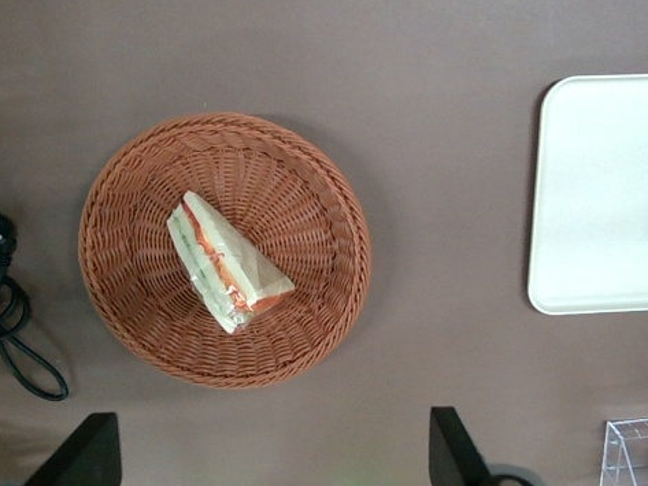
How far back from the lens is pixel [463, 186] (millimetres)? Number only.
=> 570
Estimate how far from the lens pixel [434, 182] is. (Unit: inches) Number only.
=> 22.4
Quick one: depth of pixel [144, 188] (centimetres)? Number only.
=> 55.9
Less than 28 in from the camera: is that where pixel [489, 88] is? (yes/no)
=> Yes
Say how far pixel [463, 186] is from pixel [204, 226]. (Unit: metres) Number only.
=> 0.275
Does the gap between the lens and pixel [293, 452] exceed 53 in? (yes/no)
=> No
